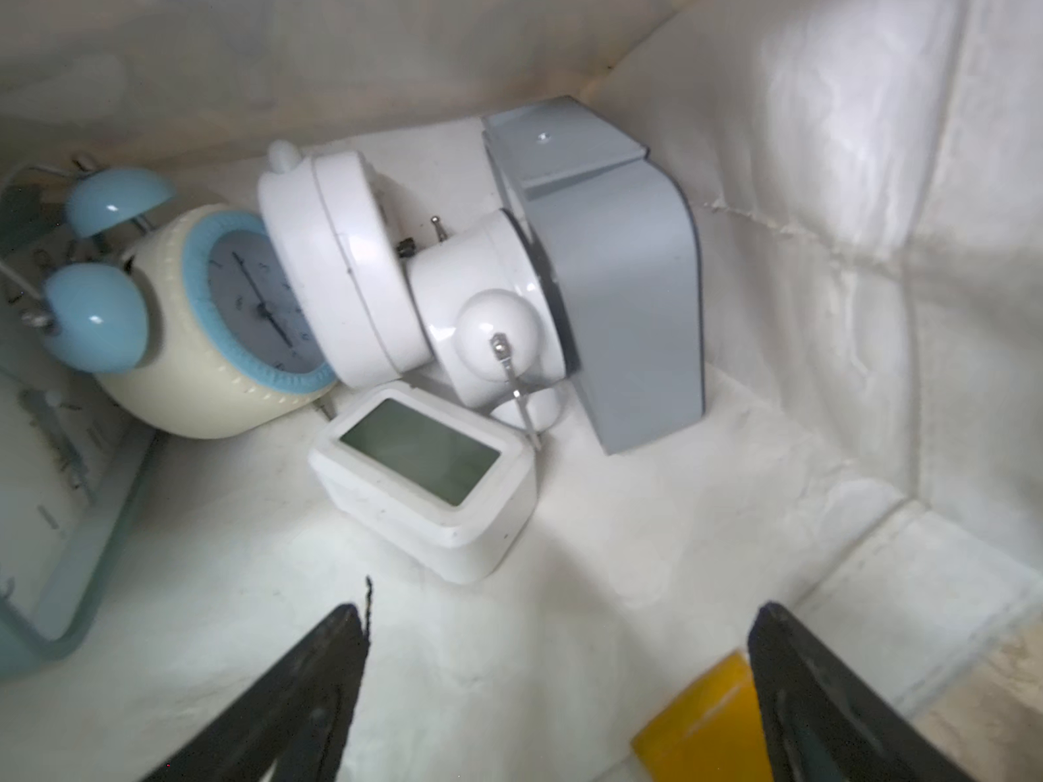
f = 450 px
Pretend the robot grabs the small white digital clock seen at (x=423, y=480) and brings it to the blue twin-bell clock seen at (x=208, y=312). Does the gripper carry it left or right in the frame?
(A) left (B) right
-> A
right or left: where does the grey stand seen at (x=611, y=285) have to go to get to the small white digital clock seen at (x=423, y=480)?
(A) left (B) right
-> A
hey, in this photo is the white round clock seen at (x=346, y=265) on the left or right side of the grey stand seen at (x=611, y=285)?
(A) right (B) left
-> B
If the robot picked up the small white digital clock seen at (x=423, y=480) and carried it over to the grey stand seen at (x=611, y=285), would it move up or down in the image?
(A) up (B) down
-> A
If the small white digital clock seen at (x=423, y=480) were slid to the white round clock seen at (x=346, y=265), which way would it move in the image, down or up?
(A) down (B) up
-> B
